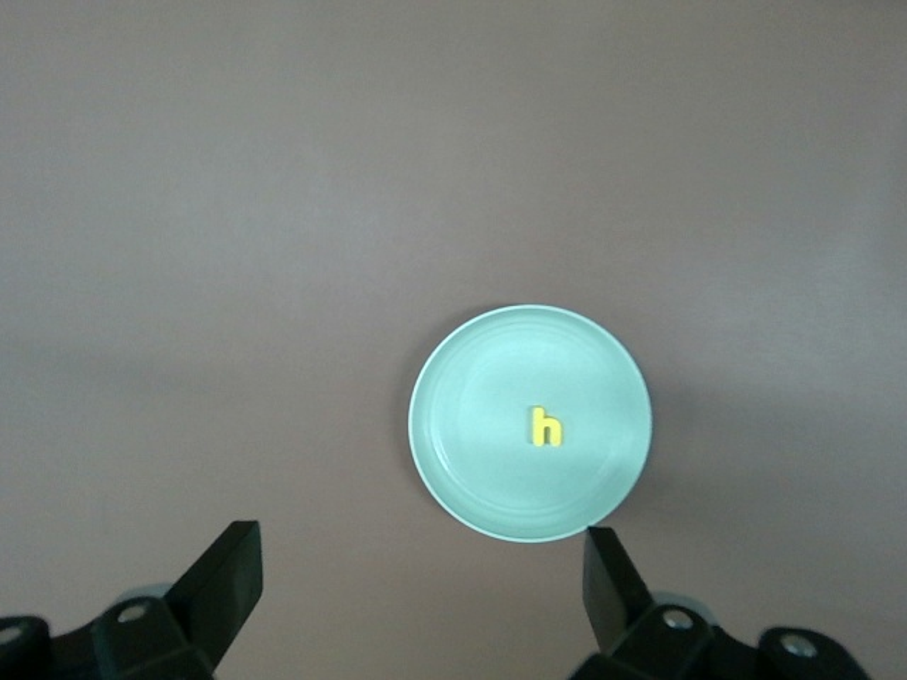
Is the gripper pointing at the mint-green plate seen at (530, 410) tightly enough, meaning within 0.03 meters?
no
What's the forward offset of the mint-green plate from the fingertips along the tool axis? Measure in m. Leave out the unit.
0.31
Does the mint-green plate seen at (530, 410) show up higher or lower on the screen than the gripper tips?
higher
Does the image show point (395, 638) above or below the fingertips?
below
